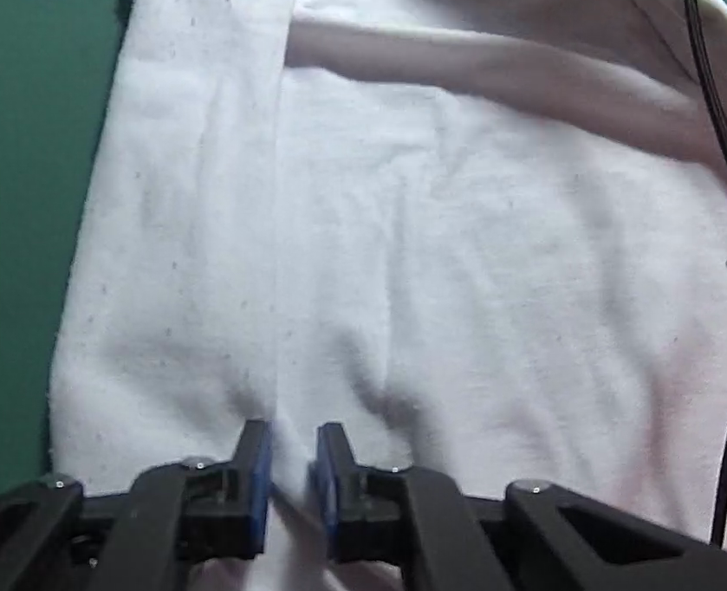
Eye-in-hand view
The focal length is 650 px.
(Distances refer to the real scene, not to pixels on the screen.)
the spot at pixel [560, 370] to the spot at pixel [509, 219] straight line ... 0.06 m
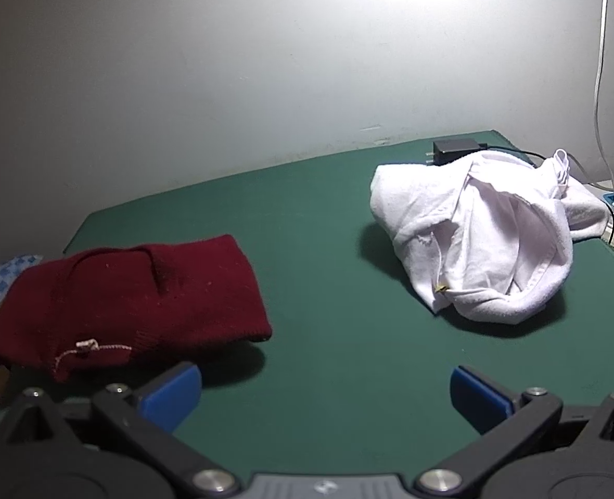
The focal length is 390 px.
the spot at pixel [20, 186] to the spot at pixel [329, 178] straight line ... 0.61 m
